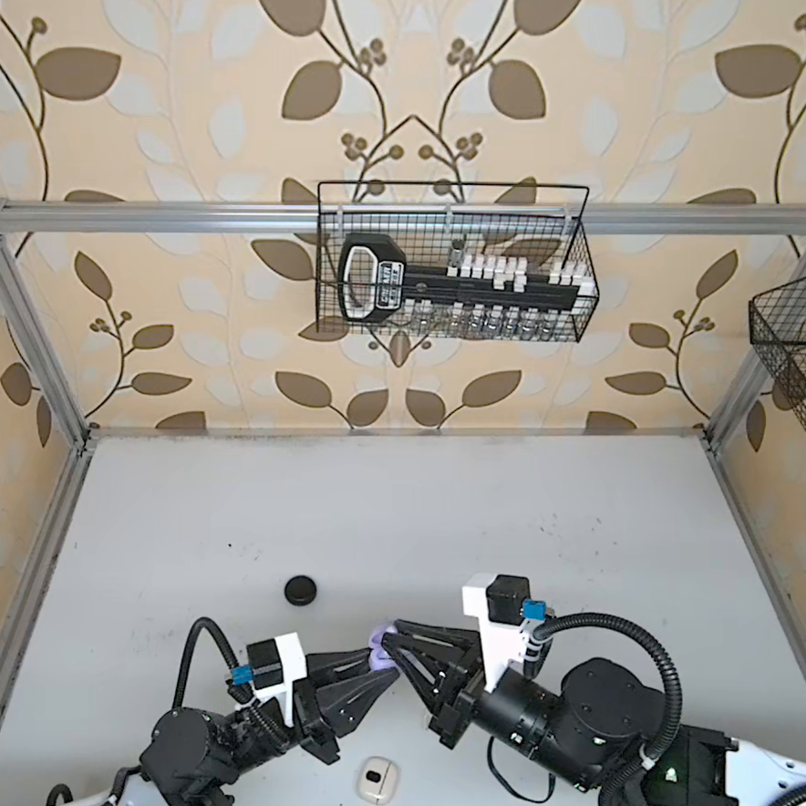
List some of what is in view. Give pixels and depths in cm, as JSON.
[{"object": "black round earbud case", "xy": [300, 590], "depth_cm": 101.0}, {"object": "beige earbud case", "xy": [377, 781], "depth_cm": 81.8}, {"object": "black tool in basket", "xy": [375, 283], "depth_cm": 85.2}]
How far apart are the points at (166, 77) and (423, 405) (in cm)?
63.1
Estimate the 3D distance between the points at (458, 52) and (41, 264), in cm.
65.7
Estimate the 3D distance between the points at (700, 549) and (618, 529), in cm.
12.7
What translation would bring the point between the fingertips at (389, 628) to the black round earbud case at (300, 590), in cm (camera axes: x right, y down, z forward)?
-11.4, 1.8, 40.1
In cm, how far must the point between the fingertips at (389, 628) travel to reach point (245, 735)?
16.2
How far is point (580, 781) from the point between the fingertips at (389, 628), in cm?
19.7
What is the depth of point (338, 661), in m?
0.64
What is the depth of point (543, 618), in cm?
51.4
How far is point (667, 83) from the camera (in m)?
0.82
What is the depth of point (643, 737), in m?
0.46
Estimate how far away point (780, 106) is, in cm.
83.5
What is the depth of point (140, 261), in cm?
99.7
